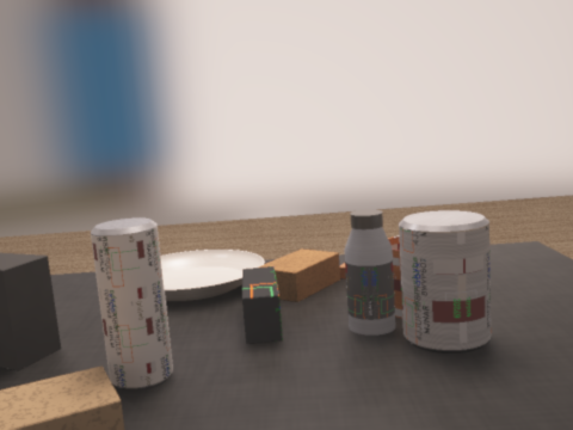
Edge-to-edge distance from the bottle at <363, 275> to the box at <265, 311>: 65mm
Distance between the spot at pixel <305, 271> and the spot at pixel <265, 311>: 132mm
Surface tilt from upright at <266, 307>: 0°
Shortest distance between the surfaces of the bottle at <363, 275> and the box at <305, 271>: 88mm
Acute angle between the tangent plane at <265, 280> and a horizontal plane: 0°
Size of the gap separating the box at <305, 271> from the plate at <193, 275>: 12mm
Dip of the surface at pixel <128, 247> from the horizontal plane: 90°
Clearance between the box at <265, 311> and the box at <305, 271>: 17mm
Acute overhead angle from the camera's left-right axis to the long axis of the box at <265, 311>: 86°
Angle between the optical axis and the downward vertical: 80°
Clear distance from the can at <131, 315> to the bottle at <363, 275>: 175mm
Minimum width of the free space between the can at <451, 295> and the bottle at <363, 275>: 13mm
